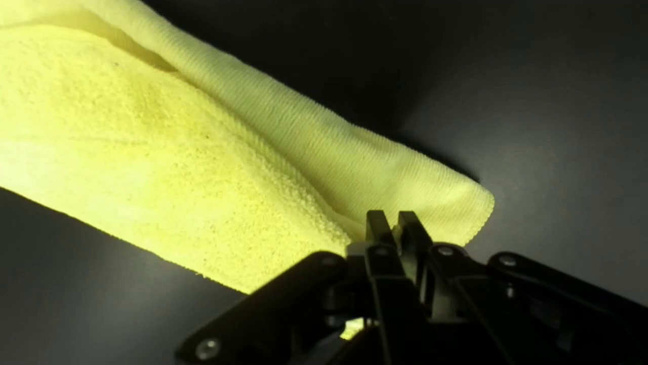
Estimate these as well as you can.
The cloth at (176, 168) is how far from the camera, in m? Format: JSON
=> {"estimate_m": 0.205}
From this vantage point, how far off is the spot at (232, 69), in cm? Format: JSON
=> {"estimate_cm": 18.5}
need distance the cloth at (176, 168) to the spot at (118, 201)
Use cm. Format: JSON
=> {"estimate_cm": 4.7}
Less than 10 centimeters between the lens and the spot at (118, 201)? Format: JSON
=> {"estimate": false}
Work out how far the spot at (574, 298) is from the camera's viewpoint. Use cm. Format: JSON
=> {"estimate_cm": 10.2}
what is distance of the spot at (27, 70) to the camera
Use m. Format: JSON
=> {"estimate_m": 0.189}
